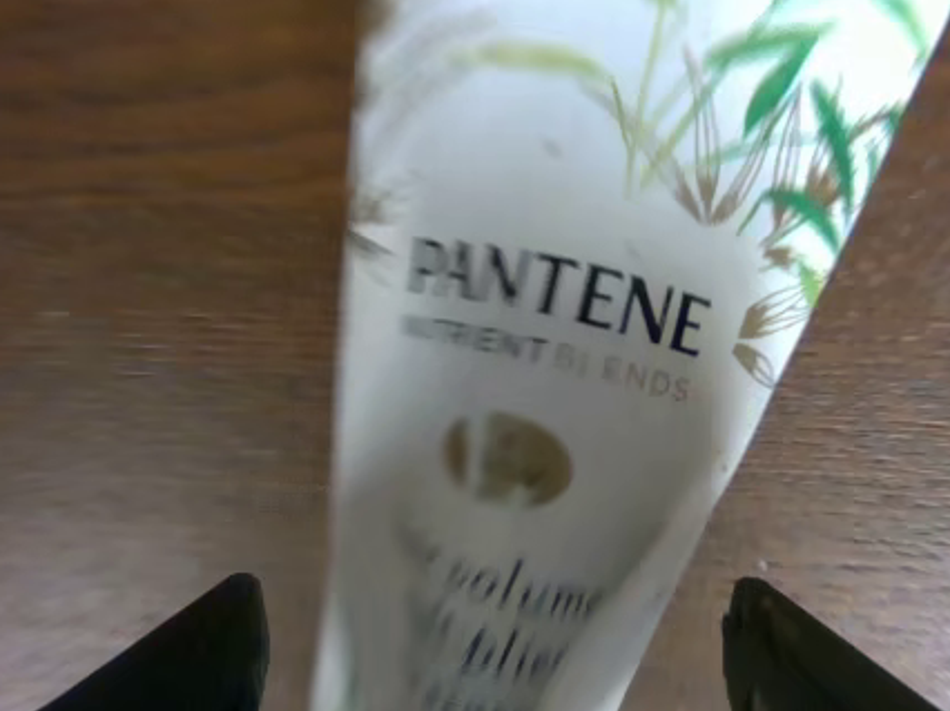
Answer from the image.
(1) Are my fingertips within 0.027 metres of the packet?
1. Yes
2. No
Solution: 2.
